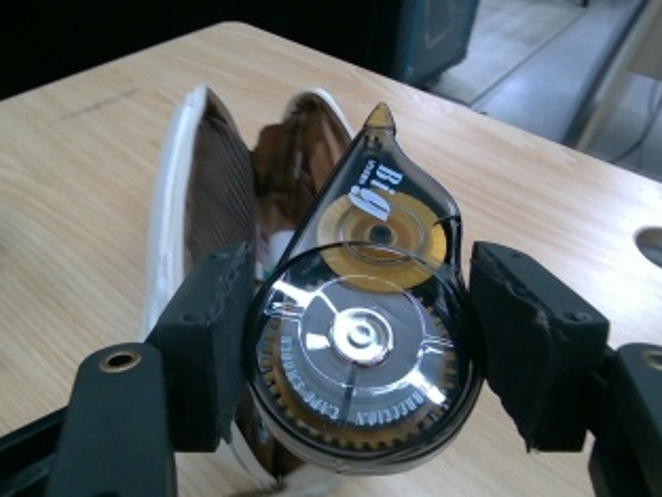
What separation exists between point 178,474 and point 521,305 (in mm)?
195

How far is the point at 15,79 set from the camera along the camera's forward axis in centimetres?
72.3

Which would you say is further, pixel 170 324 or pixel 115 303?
pixel 115 303

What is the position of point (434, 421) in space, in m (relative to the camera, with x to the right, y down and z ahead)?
(0.017, 0.029, 0.077)

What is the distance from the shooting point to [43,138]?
395mm

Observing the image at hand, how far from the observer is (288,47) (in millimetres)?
549

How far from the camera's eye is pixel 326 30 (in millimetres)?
1323

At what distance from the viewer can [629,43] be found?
4.339 feet

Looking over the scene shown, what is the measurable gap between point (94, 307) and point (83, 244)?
0.059 m

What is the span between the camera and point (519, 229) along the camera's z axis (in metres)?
0.344

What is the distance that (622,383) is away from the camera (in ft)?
0.206

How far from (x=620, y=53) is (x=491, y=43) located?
3.176 ft

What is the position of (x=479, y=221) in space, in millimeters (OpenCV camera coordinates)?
(111, -21, 348)

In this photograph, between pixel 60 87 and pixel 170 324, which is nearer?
pixel 170 324

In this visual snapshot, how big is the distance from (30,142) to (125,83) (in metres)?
0.122

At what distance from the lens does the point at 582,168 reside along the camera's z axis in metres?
0.405

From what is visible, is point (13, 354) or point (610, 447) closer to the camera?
point (610, 447)
